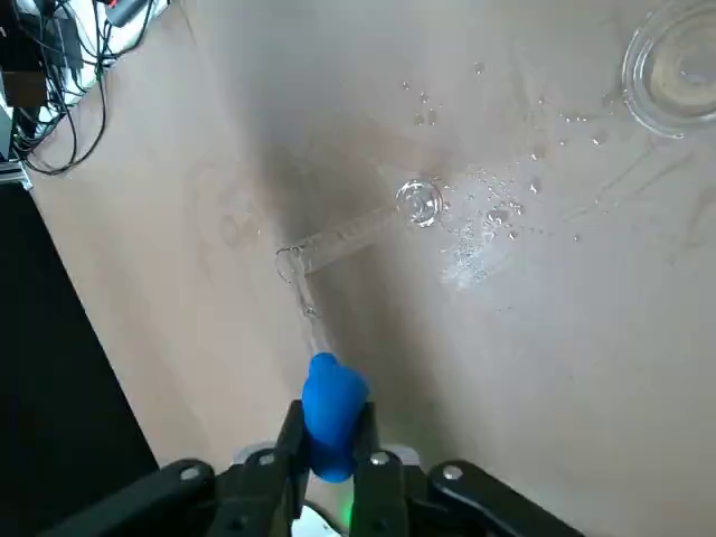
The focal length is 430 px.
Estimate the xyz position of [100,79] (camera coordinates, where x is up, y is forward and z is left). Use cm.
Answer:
(36.4, 81.9, 49.5)

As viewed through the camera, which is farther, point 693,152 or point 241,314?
point 241,314

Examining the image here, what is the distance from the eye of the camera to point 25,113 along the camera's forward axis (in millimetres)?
952

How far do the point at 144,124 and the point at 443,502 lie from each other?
2.835ft

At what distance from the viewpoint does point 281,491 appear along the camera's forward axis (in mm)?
104

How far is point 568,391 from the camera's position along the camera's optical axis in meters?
0.503

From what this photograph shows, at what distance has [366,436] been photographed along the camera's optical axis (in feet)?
0.407

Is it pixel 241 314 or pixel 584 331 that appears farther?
pixel 241 314

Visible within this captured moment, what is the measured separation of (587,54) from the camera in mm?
388

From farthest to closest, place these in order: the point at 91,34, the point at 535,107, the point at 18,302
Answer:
1. the point at 18,302
2. the point at 91,34
3. the point at 535,107

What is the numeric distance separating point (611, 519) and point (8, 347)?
1.324 metres

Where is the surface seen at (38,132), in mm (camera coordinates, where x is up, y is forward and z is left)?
(321, 1000, 747)

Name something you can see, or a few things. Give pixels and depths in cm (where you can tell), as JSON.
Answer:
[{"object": "cylinder", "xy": [349, 239]}, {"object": "pipette", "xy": [333, 431], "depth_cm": 13.2}, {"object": "beaker", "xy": [681, 72]}]

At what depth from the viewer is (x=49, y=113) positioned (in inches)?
37.27

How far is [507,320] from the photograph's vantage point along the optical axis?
51.8 centimetres

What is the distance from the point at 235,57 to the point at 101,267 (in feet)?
2.384

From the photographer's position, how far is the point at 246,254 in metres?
0.746

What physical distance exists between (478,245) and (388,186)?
0.134 metres
